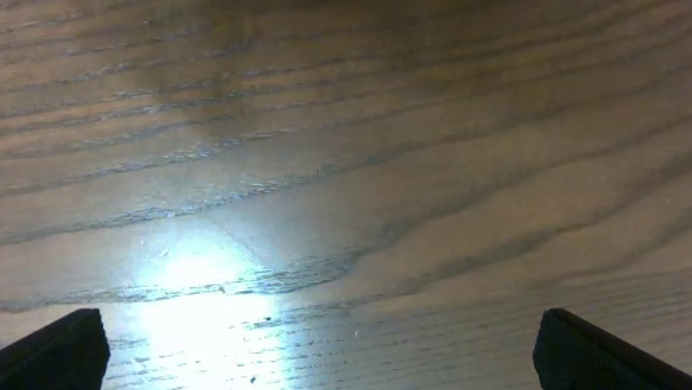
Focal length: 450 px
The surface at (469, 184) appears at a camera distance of 160 millimetres.
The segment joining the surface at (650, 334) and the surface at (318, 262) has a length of 136 millimetres.
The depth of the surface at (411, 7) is 140 millimetres.
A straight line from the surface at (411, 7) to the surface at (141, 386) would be 168 millimetres long.
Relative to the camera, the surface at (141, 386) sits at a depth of 170 millimetres.
